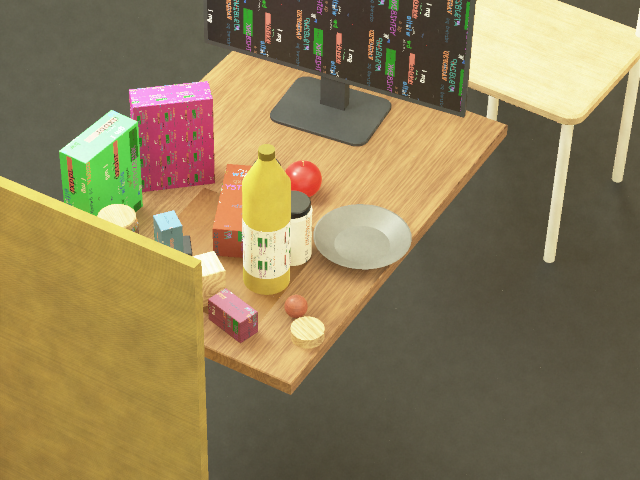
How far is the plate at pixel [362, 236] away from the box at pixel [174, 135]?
0.4 meters

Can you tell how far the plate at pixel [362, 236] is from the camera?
3.5 meters

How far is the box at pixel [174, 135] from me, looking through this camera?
3.5 meters

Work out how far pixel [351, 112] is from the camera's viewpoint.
3.8 meters

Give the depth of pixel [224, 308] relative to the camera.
3.3 meters

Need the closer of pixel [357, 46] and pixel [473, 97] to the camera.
pixel [357, 46]

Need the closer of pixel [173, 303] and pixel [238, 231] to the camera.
pixel [173, 303]

